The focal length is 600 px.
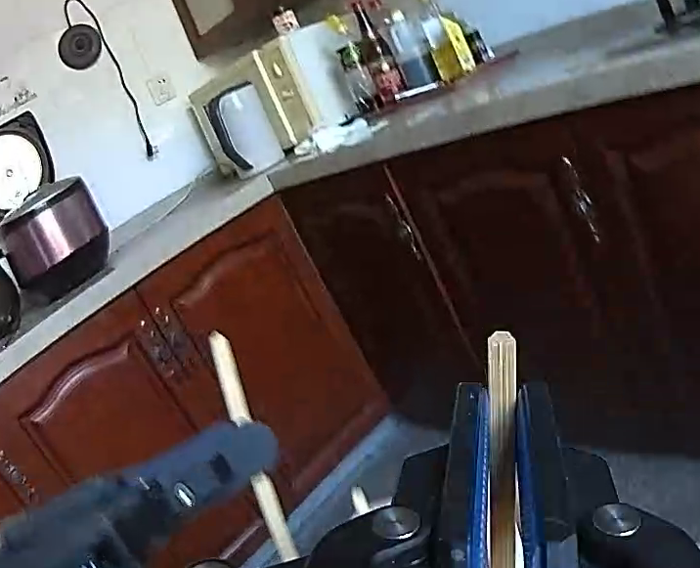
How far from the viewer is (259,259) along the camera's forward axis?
4.694 feet

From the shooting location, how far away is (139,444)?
122.3 centimetres

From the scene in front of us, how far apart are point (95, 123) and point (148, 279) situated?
0.744 metres

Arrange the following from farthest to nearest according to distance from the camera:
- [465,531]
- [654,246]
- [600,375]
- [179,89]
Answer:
1. [179,89]
2. [600,375]
3. [654,246]
4. [465,531]

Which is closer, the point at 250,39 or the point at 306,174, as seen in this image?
the point at 306,174

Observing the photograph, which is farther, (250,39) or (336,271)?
(250,39)

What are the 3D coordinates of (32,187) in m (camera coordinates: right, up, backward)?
(-0.872, 0.239, -1.460)

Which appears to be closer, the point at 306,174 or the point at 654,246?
the point at 654,246

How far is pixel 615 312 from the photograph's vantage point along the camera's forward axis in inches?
38.70

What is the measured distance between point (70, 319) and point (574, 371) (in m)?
1.022

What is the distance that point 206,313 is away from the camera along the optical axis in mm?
1336

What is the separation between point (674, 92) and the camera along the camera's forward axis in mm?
716

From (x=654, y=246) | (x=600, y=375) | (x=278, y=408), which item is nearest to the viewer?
(x=654, y=246)

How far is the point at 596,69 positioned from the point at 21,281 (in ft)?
4.110

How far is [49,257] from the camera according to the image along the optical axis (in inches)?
47.35

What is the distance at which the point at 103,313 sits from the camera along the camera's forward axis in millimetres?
1195

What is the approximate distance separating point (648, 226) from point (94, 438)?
1.132 meters

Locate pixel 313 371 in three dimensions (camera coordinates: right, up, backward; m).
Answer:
(-0.095, -0.216, -1.502)

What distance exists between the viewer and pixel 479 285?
3.837 feet

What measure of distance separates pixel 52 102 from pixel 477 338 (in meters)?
1.400

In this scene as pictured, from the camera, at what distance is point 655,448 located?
3.608 feet

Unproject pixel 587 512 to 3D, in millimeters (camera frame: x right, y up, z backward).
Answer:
(33, -34, -78)

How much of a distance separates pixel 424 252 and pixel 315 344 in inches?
16.85
